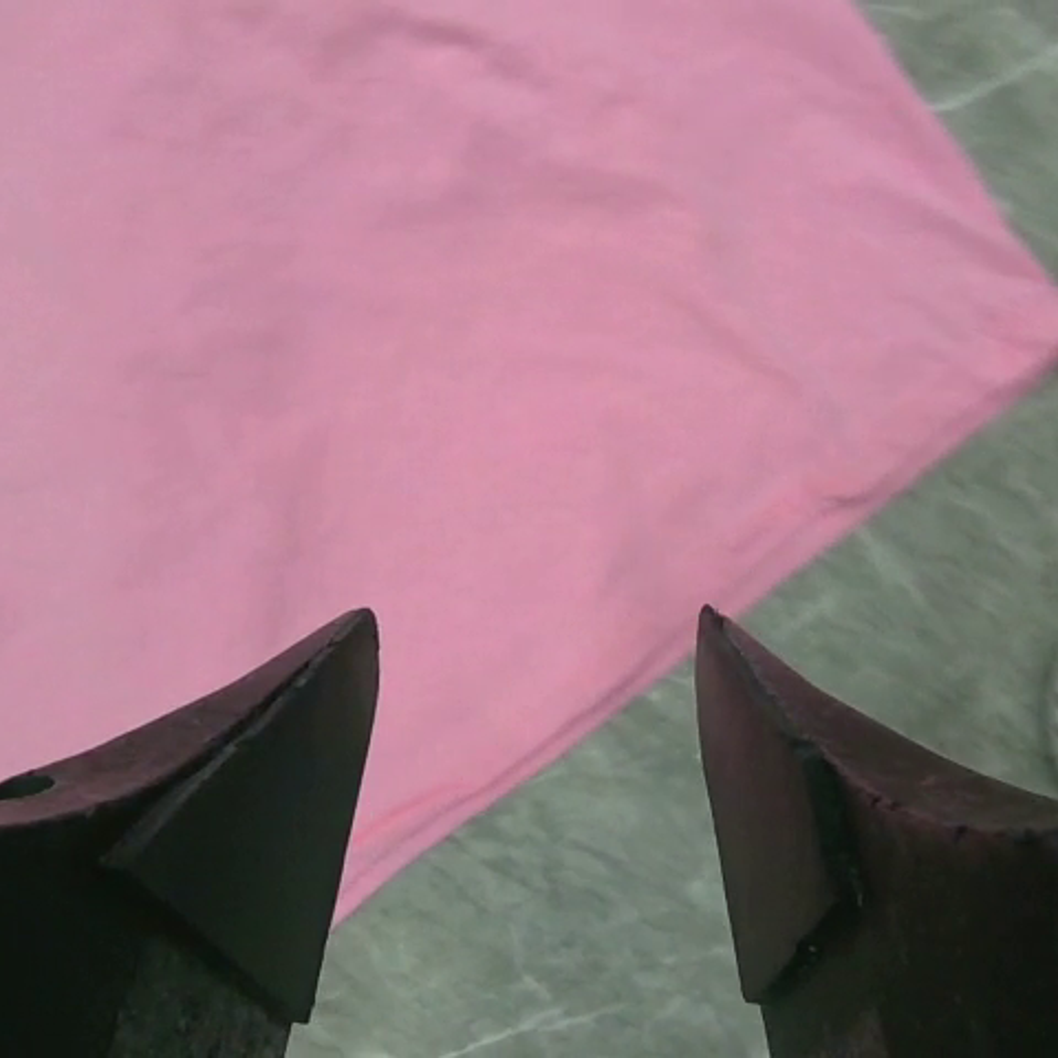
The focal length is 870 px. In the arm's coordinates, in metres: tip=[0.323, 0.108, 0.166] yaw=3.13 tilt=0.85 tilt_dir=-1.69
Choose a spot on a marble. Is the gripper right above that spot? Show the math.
Marble: at (563, 926)
Going straight down, the gripper lands at: (502, 562)
Offset right in the image ≈ 0.022 m
Offset up in the image ≈ -0.133 m
Image right, in the arm's axes = (cos(yaw), sin(yaw)) = (cos(3.13), sin(3.13)) = (-1.000, 0.012)
Image up, in the arm's axes = (-sin(yaw), cos(yaw)) = (-0.012, -1.000)
Move = offset right × image right + offset up × image up = 0.022 × (-1.000, 0.012) + (-0.133) × (-0.012, -1.000) = (-0.020, 0.133) m
Goal = tip + move = (0.323, 0.108) + (-0.020, 0.133) = (0.303, 0.241) m
Distance to move = √((-0.020)² + 0.133²) = 0.134 m
Lined up (within 0.02 m)? 0.134 ≥ 0.02, so no
